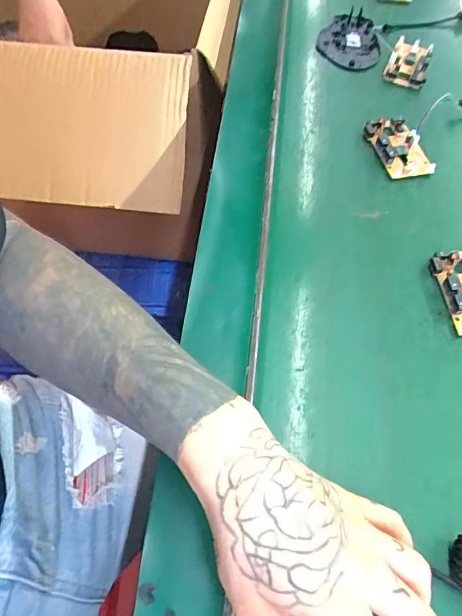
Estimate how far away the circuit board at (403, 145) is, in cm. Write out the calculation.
Edges: (379, 118), (418, 177)
Actual size: about 7.0 cm
Size in pixels = sqrt((418 - 379)^2 + (177 - 118)^2) = 71 px
Focal length: about 450 px
Distance = focal length * actual size / size in pixels = 450 * 7.0 / 71 = 44.4 cm
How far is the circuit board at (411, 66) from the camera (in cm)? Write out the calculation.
Edges: (417, 40), (403, 88)
Actual size: about 5.8 cm
Size in pixels = sqrt((417 - 403)^2 + (88 - 40)^2) = 50 px
Distance = focal length * actual size / size in pixels = 450 * 5.8 / 50 = 52.2 cm
